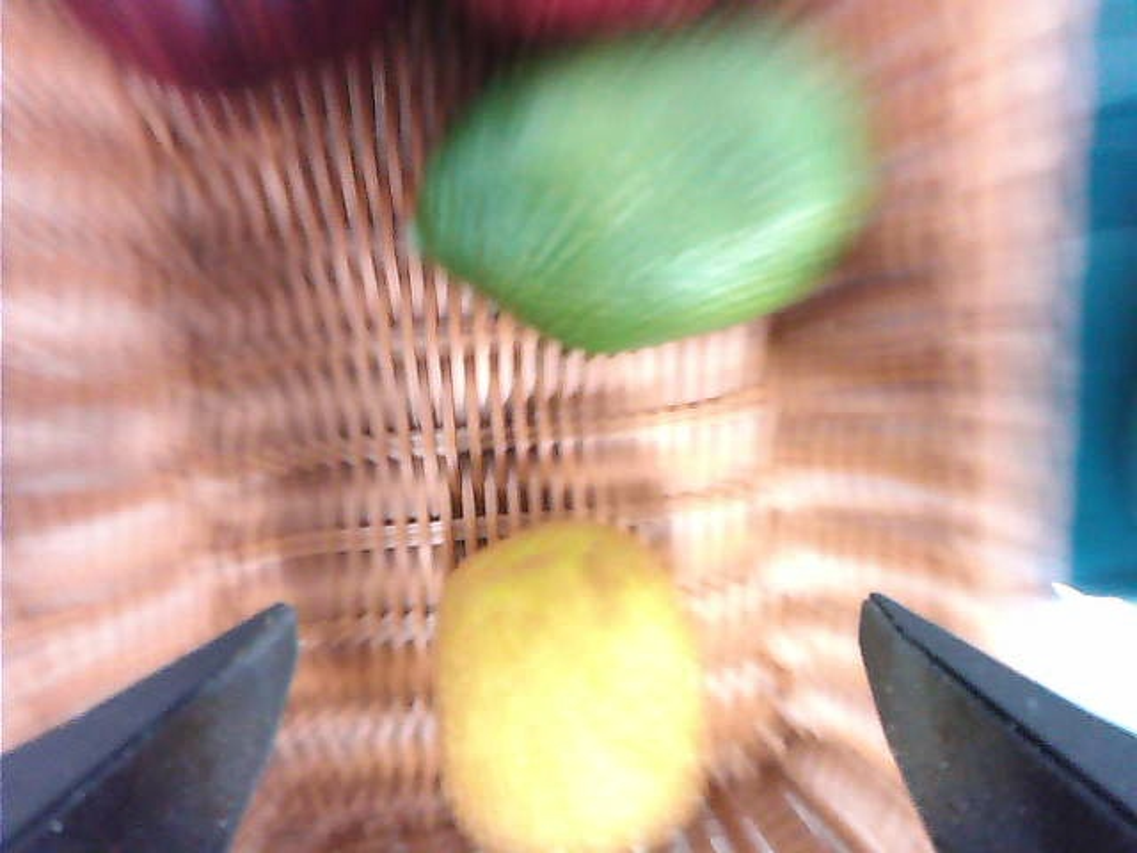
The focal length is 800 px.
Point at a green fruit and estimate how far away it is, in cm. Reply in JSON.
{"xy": [649, 178], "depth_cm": 15.3}
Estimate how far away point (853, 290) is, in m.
0.173
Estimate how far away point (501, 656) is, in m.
0.163
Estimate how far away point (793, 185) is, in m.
0.159
